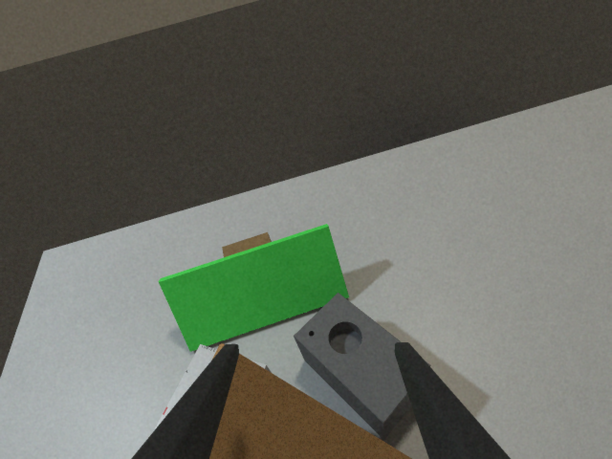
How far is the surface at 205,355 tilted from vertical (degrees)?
90
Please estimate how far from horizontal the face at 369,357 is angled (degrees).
0
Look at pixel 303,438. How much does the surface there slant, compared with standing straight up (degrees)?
38
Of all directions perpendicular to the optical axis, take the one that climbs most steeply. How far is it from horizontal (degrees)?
42
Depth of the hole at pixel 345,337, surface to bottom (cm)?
1.4
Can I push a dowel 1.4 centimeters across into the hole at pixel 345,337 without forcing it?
yes
